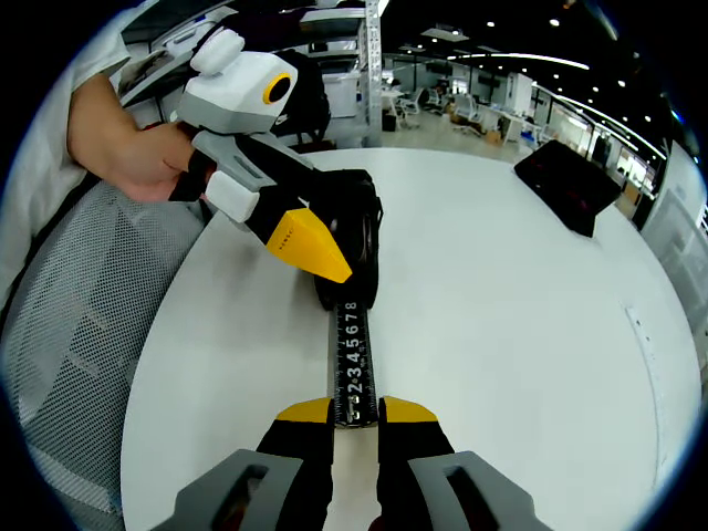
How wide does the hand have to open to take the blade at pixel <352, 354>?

0.8 inches

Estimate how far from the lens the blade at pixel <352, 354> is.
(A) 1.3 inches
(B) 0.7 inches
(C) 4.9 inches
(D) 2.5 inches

(C) 4.9 inches

